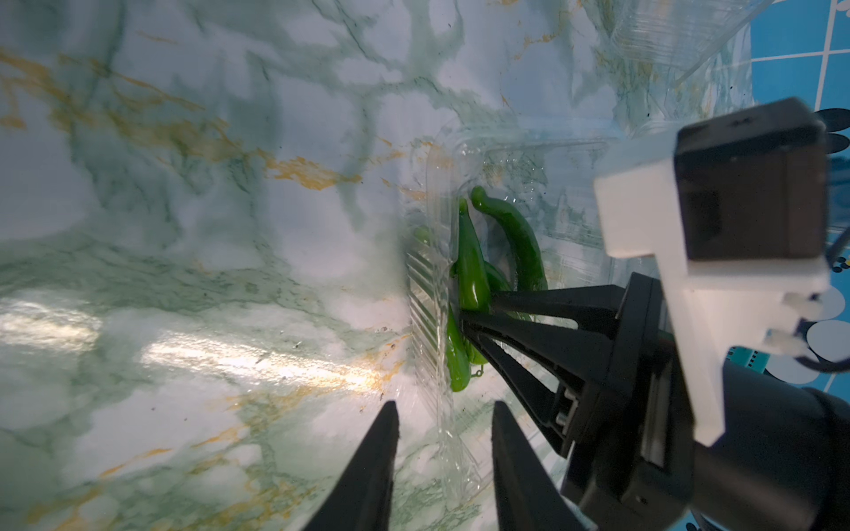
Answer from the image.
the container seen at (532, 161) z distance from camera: 20.9 cm.
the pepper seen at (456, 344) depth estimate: 17.6 cm.
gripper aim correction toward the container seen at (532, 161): Right by 6.6 cm and up by 4.5 cm.
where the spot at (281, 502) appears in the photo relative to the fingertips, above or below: Below.
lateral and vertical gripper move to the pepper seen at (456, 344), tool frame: Right by 1.0 cm and down by 3.8 cm.
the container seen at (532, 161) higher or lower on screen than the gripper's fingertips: Higher.
